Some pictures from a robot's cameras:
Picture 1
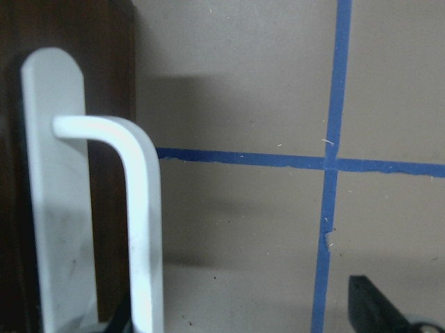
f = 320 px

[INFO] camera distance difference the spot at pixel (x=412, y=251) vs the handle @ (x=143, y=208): 5.3 in
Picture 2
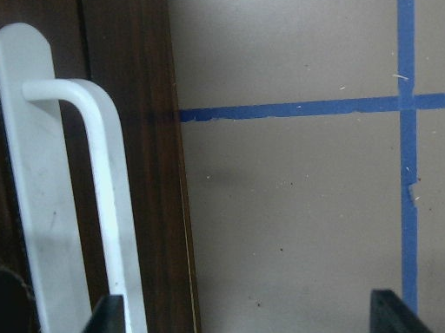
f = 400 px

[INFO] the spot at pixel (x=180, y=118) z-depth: 12.2 in
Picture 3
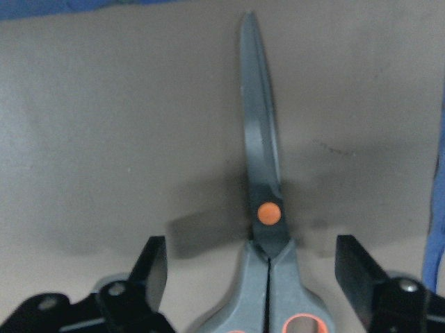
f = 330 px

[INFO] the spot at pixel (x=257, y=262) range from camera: 6.0 in
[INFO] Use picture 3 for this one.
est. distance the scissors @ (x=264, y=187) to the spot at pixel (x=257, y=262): 1.5 in
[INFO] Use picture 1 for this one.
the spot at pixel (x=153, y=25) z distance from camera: 10.2 in
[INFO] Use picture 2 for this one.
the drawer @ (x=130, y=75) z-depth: 9.0 in
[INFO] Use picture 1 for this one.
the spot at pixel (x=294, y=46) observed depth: 9.5 in
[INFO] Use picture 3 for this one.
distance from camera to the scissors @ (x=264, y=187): 5.7 in
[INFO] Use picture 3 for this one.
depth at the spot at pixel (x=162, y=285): 5.5 in
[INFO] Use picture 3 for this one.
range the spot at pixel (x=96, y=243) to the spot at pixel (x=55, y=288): 1.4 in
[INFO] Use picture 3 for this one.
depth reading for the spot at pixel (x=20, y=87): 5.1 in
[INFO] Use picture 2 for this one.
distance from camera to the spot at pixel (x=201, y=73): 11.7 in
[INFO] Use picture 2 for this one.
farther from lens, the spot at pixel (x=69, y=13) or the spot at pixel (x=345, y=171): the spot at pixel (x=345, y=171)
